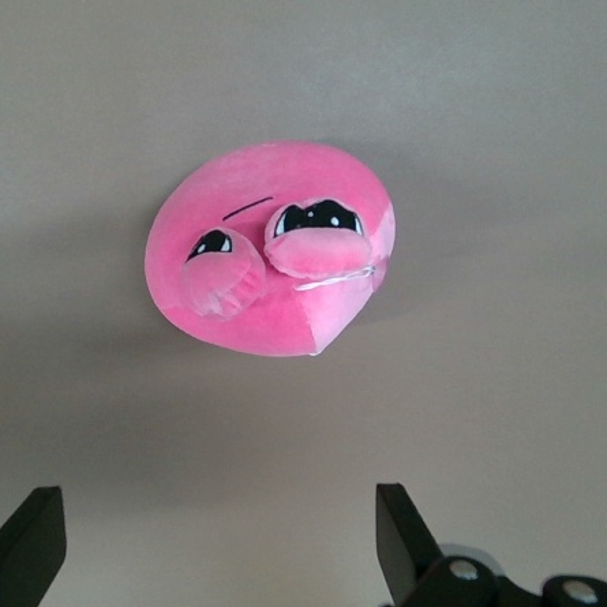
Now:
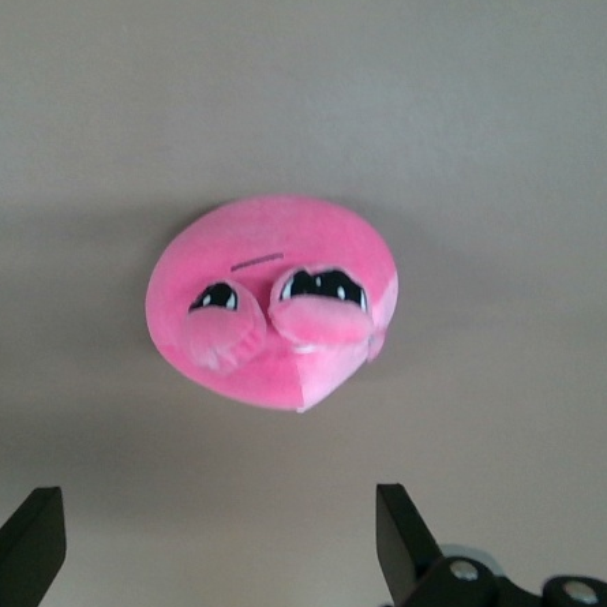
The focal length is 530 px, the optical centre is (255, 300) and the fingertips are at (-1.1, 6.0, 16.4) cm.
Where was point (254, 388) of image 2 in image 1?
[263, 336]
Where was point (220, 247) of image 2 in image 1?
[209, 200]
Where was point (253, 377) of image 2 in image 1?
[260, 323]
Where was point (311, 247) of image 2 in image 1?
[300, 185]
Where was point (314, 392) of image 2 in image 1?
[324, 331]
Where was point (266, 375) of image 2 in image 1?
[273, 319]
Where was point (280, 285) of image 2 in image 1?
[273, 224]
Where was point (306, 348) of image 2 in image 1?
[308, 285]
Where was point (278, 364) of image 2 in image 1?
[283, 306]
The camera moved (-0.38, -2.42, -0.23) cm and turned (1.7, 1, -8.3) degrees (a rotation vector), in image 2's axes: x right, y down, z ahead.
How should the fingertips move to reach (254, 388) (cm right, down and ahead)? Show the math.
Same point in image 1: (263, 336)
Lens distortion: small
With the camera's turn undone = (263, 336) rotated by (-1.7, -1, 8.3) degrees = (247, 352)
Parallax in y = 352 - 388 = -36 px
Pixels from centre = 352 - 300 = 52 px
Depth = (focal length × move down - pixels from centre × move ahead) / parallax = (530 × (-2.42) - 52 × (-0.23)) / (-36) = (-1282.6 - (-11.96)) / (-36) = -1270.64 / (-36) = 35.3 cm
Right of the camera = (x - centre x) × depth / focal length = (254 - 255) × 35.3 / 530 = -0.1 cm
Down from the camera = (y - centre y) × depth / focal length = (388 - 300) × 35.3 / 530 = 5.9 cm
From the fingertips = (right, down, depth) - fingertips = (-0.1, 5.9, 35.3) - (-1.1, 6.0, 16.4) = (1.0, -0.1, 18.9) cm
Would closing now pinch that exact spot? no
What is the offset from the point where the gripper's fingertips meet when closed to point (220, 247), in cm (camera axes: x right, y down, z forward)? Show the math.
Same point in image 1: (209, 200)
Lens distortion: small
With the camera's turn undone = (209, 200) rotated by (-1.7, -1, 8.3) degrees = (214, 210)
Parallax in y = 210 - 247 = -37 px
Pixels from centre = 210 - 300 = -90 px
Depth = (focal length × move down - pixels from centre × move ahead) / parallax = (530 × (-2.42) - (-90) × (-0.23)) / (-37) = (-1282.6 - 20.7) / (-37) = -1303.3 / (-37) = 35.2 cm
Right of the camera = (x - centre x) × depth / focal length = (220 - 255) × 35.2 / 530 = -2.3 cm
Down from the camera = (y - centre y) × depth / focal length = (247 - 300) × 35.2 / 530 = -3.5 cm
From the fingertips = (right, down, depth) - fingertips = (-2.3, -3.5, 35.2) - (-1.1, 6.0, 16.4) = (-1.2, -9.5, 18.8) cm
Would closing now pinch that exact spot? no
